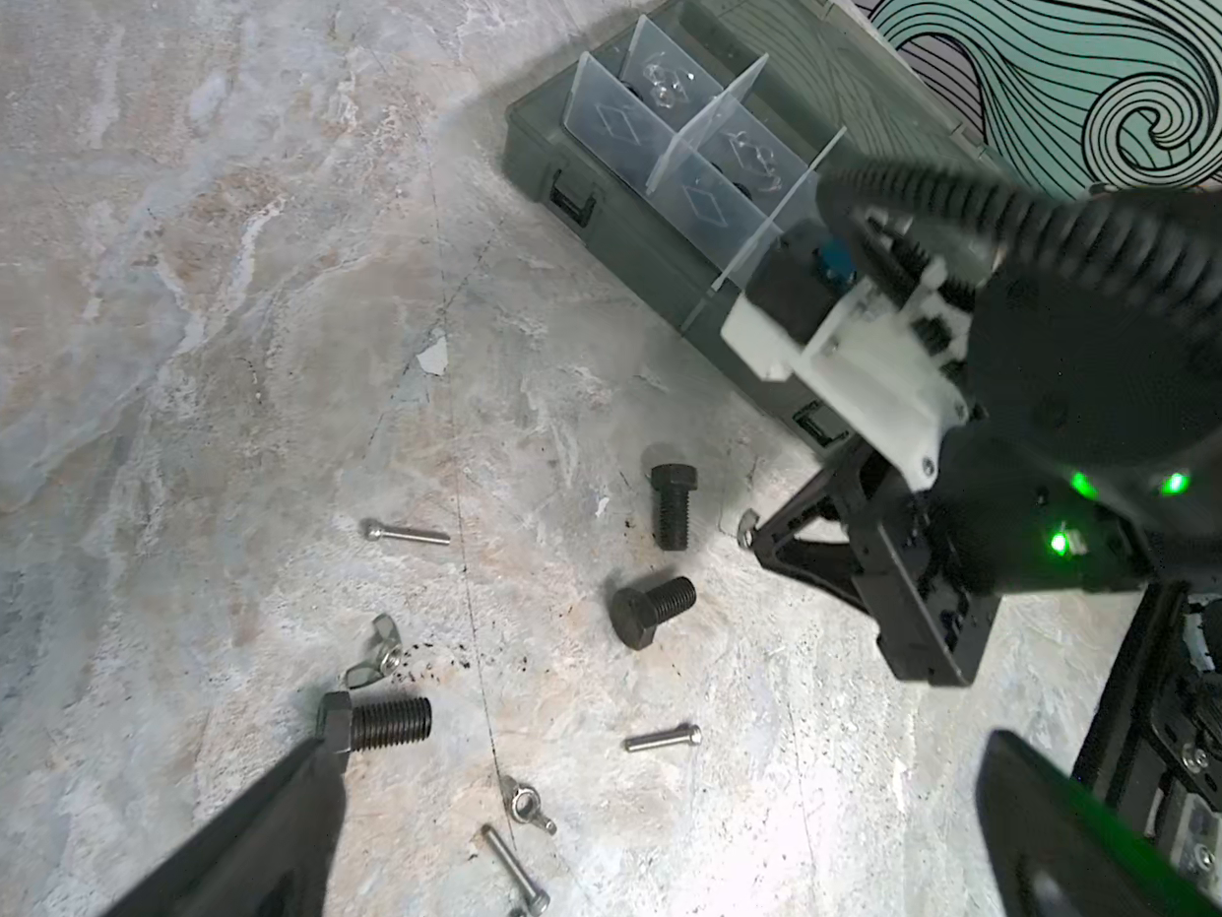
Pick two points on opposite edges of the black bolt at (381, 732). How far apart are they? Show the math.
Physical size ≈ 4.1 cm
Opposite edges: (318, 727), (428, 737)
Size in the image = √((428 − 318)² + (737 − 727)²) = 110 px
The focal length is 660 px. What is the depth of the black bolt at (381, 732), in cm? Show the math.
Depth = focal length × physical size / size in the image = 660 × 4.1 / 110 = 24.6 cm
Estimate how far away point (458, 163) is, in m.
0.400
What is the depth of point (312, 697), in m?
0.265
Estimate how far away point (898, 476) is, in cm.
21.4
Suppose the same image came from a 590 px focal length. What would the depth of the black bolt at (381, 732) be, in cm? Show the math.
Depth = focal length × physical size / size in the image = 590 × 4.1 / 110 = 22.0 cm
